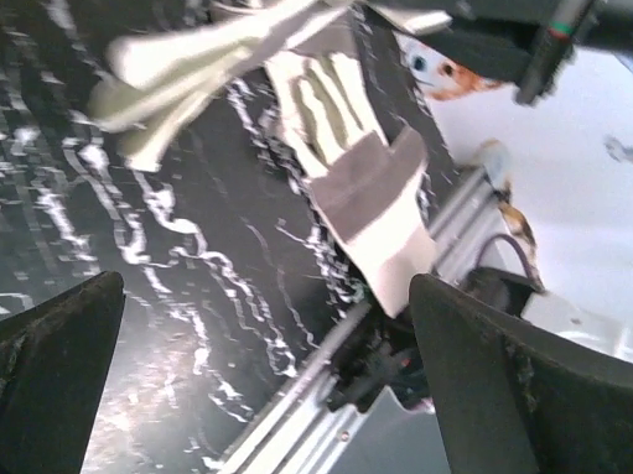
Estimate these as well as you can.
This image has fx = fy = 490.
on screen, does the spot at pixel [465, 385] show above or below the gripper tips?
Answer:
The spot at pixel [465, 385] appears below the gripper tips in the photo.
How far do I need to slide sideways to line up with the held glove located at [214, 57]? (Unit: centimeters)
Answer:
That's 2.6 centimeters to the left.
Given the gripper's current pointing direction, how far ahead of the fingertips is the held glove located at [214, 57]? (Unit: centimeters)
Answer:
I'd say 13.2 centimeters.
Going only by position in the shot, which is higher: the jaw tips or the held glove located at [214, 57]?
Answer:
The held glove located at [214, 57] is higher in the shot.
